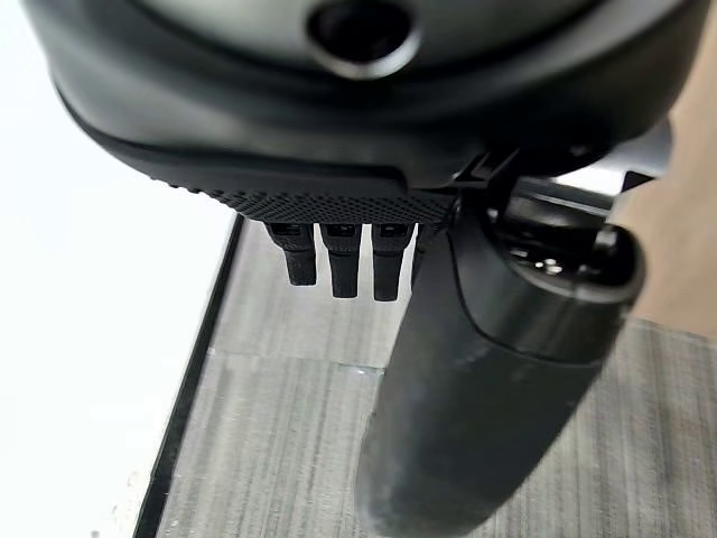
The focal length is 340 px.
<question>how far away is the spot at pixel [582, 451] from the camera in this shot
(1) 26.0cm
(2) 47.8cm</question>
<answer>(2) 47.8cm</answer>
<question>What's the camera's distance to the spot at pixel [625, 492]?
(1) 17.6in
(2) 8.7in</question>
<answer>(1) 17.6in</answer>
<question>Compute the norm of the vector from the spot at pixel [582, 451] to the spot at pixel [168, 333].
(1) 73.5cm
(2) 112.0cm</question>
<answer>(1) 73.5cm</answer>
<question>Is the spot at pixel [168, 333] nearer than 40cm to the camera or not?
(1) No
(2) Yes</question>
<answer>(1) No</answer>
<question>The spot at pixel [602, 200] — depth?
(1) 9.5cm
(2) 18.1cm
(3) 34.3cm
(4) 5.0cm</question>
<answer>(4) 5.0cm</answer>
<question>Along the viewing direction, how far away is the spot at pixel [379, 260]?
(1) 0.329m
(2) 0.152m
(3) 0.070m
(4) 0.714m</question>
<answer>(2) 0.152m</answer>
